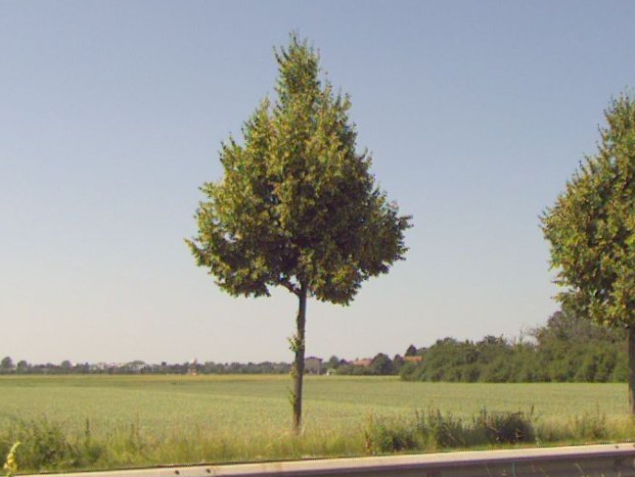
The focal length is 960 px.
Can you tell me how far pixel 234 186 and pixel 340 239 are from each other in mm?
2852

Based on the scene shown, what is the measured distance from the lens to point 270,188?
76.8 ft

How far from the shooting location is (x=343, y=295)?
73.9 ft

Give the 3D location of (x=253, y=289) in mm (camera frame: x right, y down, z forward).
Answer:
(-1526, 1188, 23289)

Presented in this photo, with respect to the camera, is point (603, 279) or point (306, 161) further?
point (603, 279)

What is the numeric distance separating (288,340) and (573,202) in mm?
11474

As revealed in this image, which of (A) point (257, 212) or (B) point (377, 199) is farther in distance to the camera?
(B) point (377, 199)

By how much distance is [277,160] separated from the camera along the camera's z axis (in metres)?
22.4

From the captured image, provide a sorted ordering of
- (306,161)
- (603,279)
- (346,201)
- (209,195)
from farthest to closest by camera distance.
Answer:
(603,279), (346,201), (209,195), (306,161)

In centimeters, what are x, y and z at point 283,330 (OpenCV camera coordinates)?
(-86, 222, 2395)

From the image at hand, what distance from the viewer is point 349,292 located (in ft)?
74.2

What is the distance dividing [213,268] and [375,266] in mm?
4495

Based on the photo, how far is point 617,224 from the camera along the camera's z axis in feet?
96.9

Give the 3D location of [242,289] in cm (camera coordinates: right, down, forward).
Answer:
(-180, 117, 2314)

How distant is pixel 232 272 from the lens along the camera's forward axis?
73.6 feet

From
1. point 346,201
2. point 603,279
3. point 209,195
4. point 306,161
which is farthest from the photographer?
point 603,279

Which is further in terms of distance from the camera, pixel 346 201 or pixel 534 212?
pixel 534 212

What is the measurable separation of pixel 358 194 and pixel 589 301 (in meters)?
8.91

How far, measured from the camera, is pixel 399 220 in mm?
25202

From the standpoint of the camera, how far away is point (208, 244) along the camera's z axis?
22.8 m

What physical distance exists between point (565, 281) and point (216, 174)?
38.3 feet

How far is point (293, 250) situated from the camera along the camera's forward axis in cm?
2270

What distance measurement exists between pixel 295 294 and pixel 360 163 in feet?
11.4
